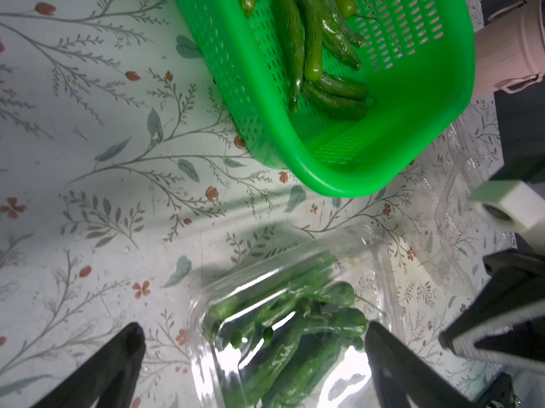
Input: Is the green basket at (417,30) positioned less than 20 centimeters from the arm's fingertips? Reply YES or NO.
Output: NO
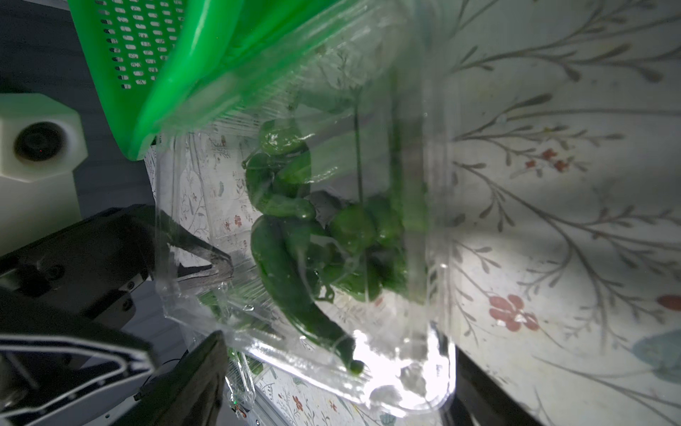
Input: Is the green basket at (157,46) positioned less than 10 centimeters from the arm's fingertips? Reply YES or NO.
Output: NO
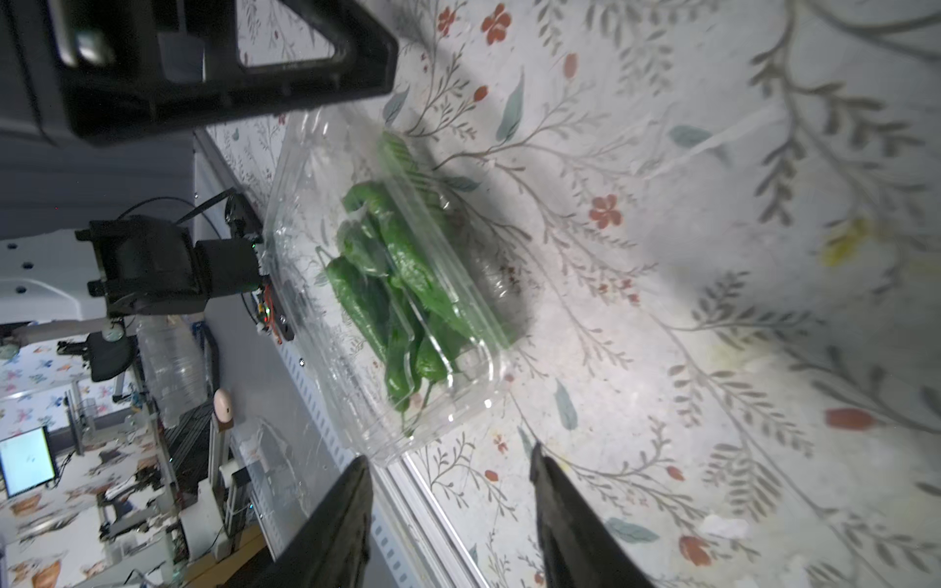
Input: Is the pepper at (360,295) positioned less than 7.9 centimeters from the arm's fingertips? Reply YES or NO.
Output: NO
